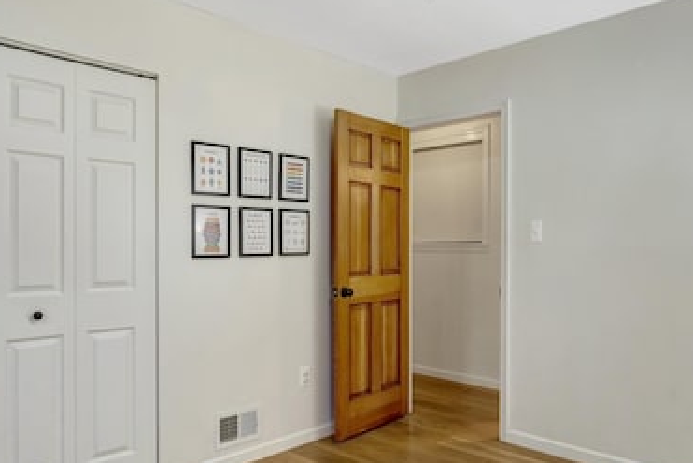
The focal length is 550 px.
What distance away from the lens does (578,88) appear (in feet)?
10.0

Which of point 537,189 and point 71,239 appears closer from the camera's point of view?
point 71,239

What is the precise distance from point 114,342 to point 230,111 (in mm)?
1333

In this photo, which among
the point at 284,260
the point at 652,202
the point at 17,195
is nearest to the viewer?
the point at 17,195

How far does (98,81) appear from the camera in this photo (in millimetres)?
2572

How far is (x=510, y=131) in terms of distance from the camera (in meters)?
3.34

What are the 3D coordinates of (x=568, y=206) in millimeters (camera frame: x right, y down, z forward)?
(1260, -137, 3081)

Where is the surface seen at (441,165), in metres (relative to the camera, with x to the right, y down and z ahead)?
(0.89, -0.60, 5.10)

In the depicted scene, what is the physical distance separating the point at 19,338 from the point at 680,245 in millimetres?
3057

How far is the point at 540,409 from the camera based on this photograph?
315 centimetres

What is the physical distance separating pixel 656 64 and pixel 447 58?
4.18 feet

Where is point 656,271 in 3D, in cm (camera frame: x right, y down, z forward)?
(158, 21, 274)

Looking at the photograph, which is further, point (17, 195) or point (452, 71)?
point (452, 71)

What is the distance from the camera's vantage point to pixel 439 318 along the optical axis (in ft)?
16.4

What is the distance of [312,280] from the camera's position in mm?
3417

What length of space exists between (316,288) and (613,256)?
5.64ft

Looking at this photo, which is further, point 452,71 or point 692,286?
point 452,71

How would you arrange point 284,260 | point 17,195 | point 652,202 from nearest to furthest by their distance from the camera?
point 17,195, point 652,202, point 284,260

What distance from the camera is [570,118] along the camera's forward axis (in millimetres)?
3088

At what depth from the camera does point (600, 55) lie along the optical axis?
9.77 feet

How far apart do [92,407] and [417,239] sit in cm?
337

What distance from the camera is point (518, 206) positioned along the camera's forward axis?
3291mm

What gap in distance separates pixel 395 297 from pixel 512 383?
3.10 feet
